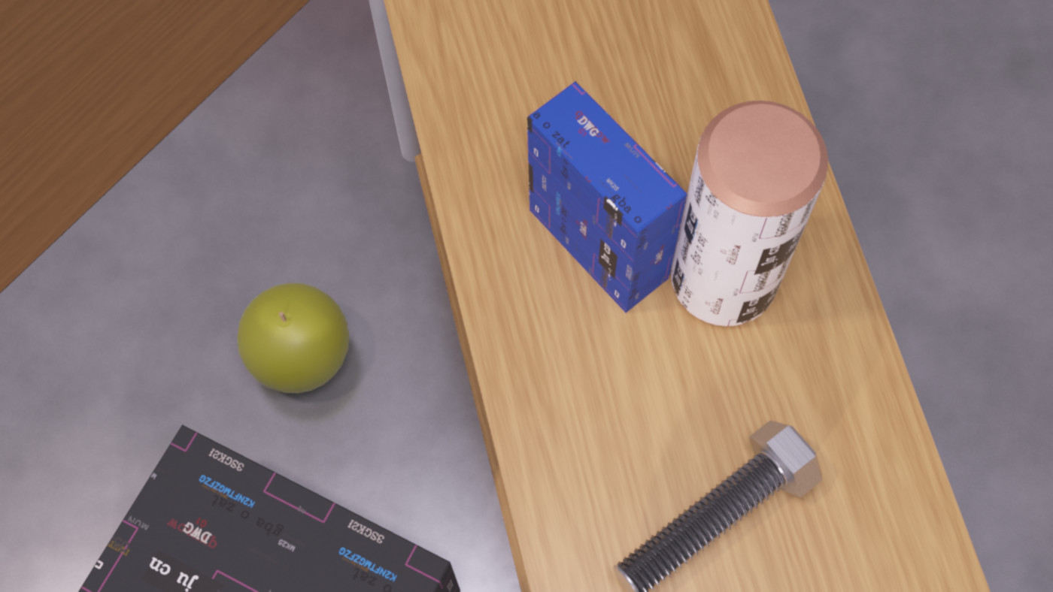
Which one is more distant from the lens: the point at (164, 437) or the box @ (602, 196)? The point at (164, 437)
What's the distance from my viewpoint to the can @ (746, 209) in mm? 535 mm
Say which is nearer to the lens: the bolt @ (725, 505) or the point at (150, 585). The bolt @ (725, 505)
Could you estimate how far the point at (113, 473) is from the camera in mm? 836 mm
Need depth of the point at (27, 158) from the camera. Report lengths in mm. 1877 mm
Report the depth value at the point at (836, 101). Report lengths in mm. 927 mm
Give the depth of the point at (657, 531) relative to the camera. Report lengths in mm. 601 mm
